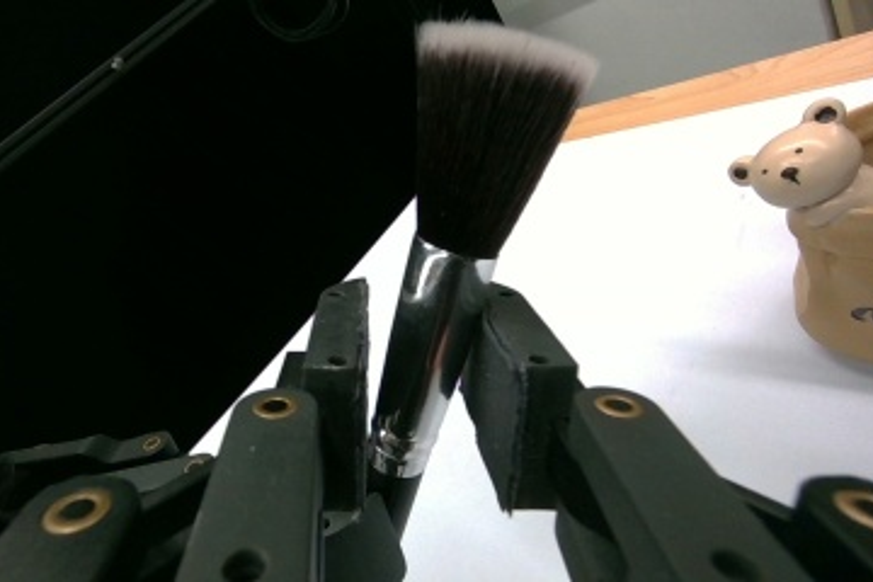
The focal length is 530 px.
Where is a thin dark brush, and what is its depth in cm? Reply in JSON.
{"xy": [503, 81], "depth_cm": 6.3}
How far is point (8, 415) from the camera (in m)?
1.05
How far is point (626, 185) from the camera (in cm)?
37.9
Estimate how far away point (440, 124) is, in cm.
6.7
